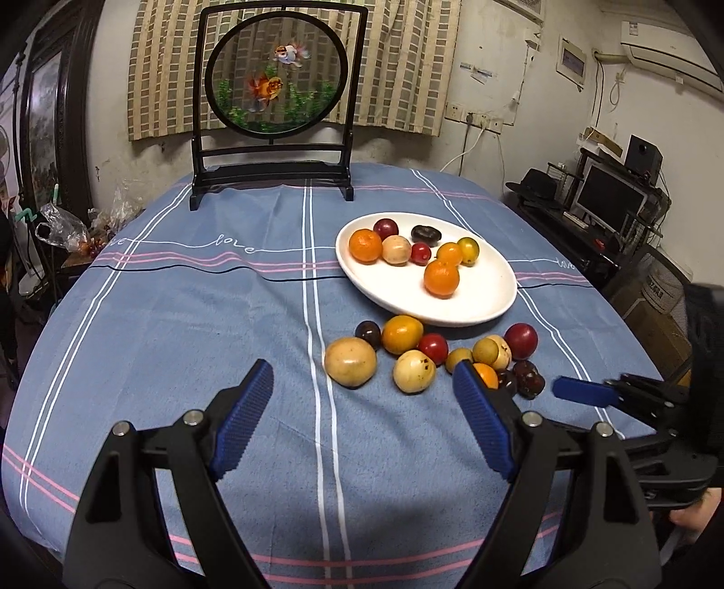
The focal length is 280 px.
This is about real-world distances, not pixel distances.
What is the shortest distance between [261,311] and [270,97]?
0.465 meters

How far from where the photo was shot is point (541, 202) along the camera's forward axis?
1.087m

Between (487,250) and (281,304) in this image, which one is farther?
(487,250)

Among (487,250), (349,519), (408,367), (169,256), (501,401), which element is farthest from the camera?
(487,250)

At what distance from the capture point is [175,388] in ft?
0.649

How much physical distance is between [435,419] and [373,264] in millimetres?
223

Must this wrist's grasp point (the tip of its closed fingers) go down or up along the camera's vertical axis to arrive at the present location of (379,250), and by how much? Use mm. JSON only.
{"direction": "up", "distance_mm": 84}

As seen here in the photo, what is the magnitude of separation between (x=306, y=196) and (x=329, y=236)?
0.184 metres

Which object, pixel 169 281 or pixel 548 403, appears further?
pixel 169 281

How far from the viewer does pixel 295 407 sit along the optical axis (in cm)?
21.1

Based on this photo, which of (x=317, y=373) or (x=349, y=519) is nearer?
(x=349, y=519)

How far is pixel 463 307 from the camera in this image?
33.1cm

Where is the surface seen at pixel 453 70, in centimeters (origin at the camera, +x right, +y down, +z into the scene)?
(42.9, -101.6, 95.4)

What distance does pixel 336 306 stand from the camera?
0.315 metres

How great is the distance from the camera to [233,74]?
1.304 ft

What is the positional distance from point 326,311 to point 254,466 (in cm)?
18.5

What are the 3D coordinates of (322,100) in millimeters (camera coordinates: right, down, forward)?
(-82, -397, 491)

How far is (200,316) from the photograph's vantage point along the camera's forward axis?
268mm

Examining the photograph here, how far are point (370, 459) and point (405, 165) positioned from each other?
1.287 m

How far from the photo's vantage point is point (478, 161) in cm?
124.8

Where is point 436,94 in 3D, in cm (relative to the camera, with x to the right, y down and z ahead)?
(31.2, -80.6, 92.6)

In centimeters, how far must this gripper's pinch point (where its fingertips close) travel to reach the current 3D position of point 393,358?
14.3

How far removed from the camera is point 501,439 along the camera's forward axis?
67 mm

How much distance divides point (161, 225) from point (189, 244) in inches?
4.43

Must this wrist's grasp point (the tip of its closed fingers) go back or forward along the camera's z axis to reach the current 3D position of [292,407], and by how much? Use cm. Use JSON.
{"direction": "forward", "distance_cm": 7.9}

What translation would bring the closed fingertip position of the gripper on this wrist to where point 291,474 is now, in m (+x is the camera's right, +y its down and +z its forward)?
(-0.050, 0.098, 0.031)

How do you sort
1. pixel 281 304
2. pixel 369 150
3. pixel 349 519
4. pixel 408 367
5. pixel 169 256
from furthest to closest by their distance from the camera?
pixel 369 150, pixel 169 256, pixel 281 304, pixel 408 367, pixel 349 519
